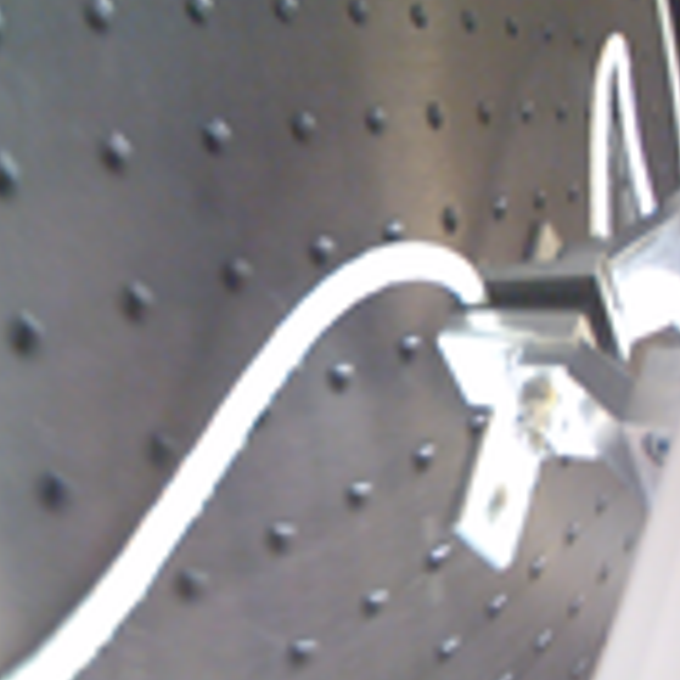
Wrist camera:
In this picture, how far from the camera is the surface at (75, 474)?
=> 0.112 meters.
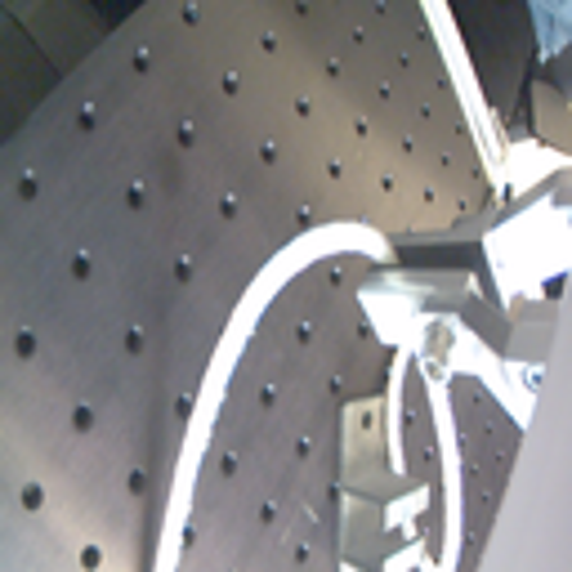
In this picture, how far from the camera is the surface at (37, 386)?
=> 0.125 meters.
